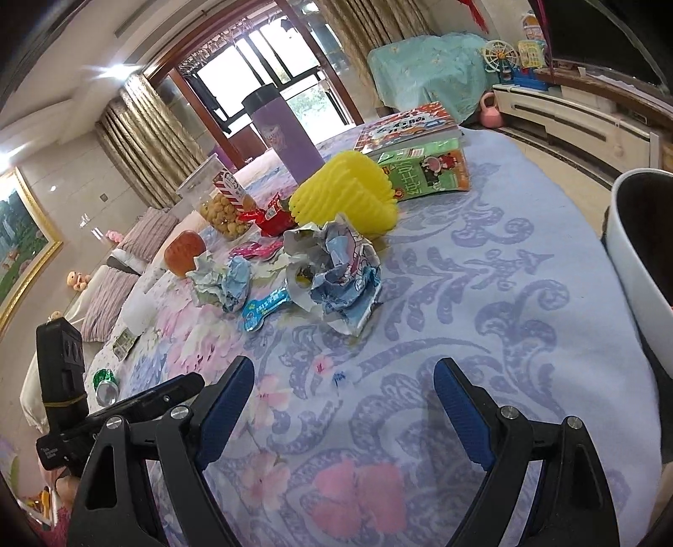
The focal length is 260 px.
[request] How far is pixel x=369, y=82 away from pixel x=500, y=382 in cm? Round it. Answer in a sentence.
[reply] I get 245 cm.
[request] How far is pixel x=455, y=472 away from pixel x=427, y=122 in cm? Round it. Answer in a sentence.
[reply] I get 38 cm.
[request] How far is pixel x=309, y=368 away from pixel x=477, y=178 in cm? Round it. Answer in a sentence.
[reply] I get 21 cm.
